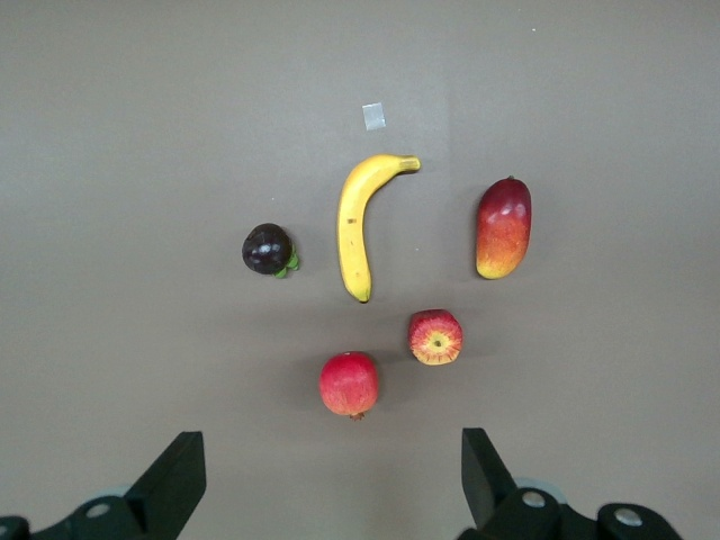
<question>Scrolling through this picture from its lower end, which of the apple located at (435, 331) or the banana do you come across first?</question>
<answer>the apple</answer>
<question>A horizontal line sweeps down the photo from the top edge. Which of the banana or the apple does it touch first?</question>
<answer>the banana</answer>
